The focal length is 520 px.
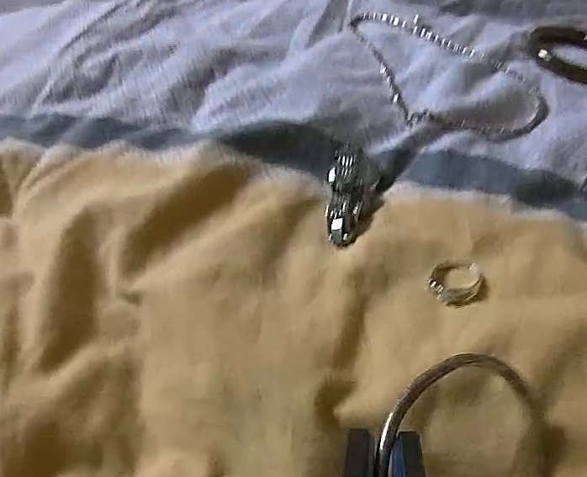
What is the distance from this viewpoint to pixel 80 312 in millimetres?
196

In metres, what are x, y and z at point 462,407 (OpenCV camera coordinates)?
(0.053, 0.053, 0.150)

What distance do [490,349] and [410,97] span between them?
154mm

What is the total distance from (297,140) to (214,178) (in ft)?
0.145

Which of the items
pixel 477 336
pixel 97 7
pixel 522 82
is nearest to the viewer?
pixel 477 336

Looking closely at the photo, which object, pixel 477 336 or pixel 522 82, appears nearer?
pixel 477 336

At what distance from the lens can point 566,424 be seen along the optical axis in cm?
14.0

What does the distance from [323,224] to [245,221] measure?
0.105 ft

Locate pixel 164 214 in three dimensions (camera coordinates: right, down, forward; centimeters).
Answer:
(-5.5, -1.1, 21.8)

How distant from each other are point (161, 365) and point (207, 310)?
0.086ft

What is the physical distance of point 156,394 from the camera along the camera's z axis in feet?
0.567

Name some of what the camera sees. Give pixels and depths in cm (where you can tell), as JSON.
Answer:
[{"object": "small ring", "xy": [457, 282]}, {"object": "brown bangle", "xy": [581, 56]}, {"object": "striped bedspread", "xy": [118, 328], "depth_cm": 19.1}, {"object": "thin gold bangle", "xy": [505, 387]}]

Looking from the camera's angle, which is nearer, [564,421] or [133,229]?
[564,421]

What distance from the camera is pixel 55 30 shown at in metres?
0.379

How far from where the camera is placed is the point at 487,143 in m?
0.236

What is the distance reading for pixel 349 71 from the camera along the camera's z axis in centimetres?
28.6

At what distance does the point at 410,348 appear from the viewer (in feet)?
0.547

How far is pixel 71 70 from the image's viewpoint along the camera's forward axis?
1.032 feet
